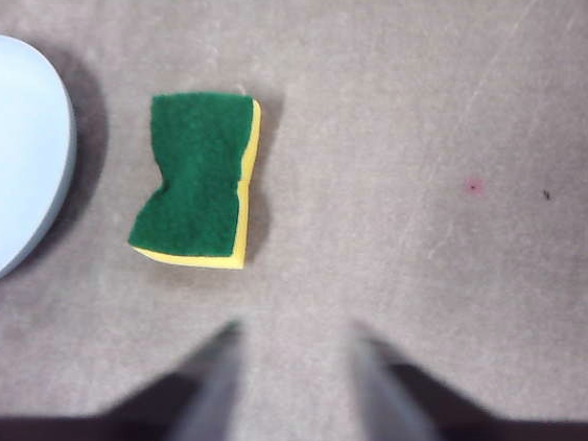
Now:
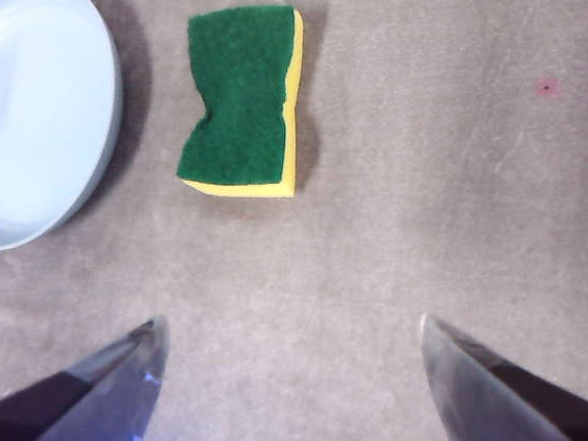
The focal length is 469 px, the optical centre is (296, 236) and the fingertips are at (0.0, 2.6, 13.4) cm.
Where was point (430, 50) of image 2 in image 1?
[374, 145]
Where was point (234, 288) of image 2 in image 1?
[176, 357]
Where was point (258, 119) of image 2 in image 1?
[214, 195]
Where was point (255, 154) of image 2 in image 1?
[208, 227]
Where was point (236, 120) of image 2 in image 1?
[192, 194]
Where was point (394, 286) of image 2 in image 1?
[335, 361]
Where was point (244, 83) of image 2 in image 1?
[202, 160]
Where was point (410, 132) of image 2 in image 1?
[354, 216]
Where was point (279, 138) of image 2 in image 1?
[232, 214]
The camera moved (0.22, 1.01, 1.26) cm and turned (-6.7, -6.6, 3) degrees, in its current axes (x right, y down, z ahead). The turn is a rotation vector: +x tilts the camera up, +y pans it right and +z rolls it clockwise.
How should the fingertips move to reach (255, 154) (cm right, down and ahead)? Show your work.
In image 1: (208, 227)
Lens distortion: small
Without the rotation = (208, 227) rotated by (6.7, 6.6, -3) degrees = (261, 175)
Shift in y = 175 - 154 = 21 px
Pixels from centre = 175 - 236 = -61 px
Depth = (focal length × move down - pixels from centre × move ahead) / shift = (469 × 1.01 - (-61) × 1.26) / 21 = (473.69 - (-76.86)) / 21 = 550.55 / 21 = 26.2 cm
Right of the camera = (x - centre x) × depth / focal length = (255 - 296) × 26.2 / 469 = -2.3 cm
Down from the camera = (y - centre y) × depth / focal length = (154 - 236) × 26.2 / 469 = -4.6 cm
From the fingertips = (right, down, depth) - fingertips = (-2.3, -4.6, 26.2) - (0.0, 2.6, 13.4) = (-2.3, -7.2, 12.8) cm
If I closed now, would that point be between the fingertips? no
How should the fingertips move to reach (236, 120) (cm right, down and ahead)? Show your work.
In image 1: (192, 194)
Lens distortion: small
Without the rotation = (192, 194) rotated by (6.7, 6.6, -3) degrees = (243, 143)
Shift in y = 143 - 120 = 23 px
Pixels from centre = 143 - 236 = -93 px
Depth = (focal length × move down - pixels from centre × move ahead) / shift = (469 × 1.01 - (-93) × 1.26) / 23 = (473.69 - (-117.18)) / 23 = 590.87 / 23 = 25.7 cm
Right of the camera = (x - centre x) × depth / focal length = (236 - 296) × 25.7 / 469 = -3.3 cm
Down from the camera = (y - centre y) × depth / focal length = (120 - 236) × 25.7 / 469 = -6.4 cm
From the fingertips = (right, down, depth) - fingertips = (-3.3, -6.4, 25.7) - (0.0, 2.6, 13.4) = (-3.3, -9.0, 12.3) cm
If I closed now, would that point be between the fingertips? no
